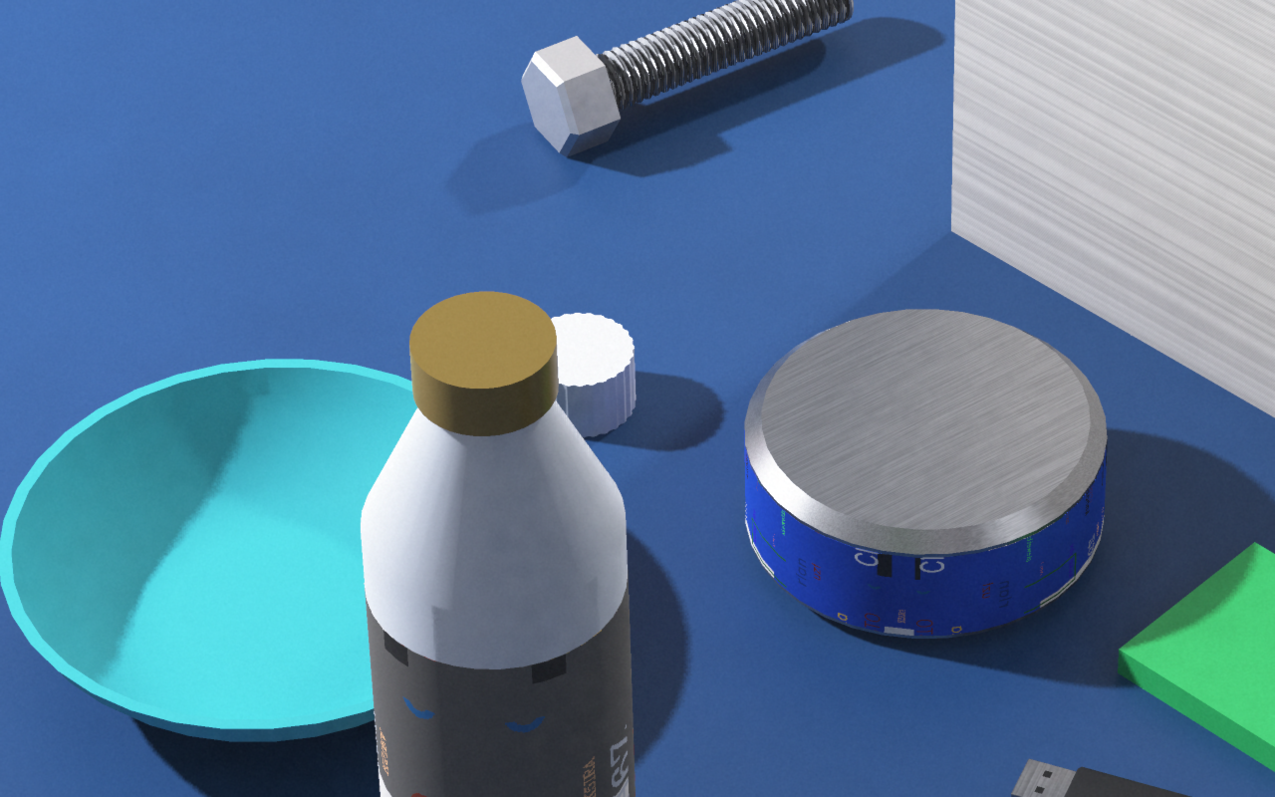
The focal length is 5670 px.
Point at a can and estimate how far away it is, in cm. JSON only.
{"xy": [924, 473], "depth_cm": 131.2}
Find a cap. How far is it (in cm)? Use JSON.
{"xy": [595, 373], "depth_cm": 136.8}
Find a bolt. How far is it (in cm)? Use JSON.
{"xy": [657, 63], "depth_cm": 145.7}
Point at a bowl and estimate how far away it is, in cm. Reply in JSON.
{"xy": [211, 548], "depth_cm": 134.4}
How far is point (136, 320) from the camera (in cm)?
141.2
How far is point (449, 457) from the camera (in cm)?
115.7
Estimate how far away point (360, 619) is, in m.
1.32
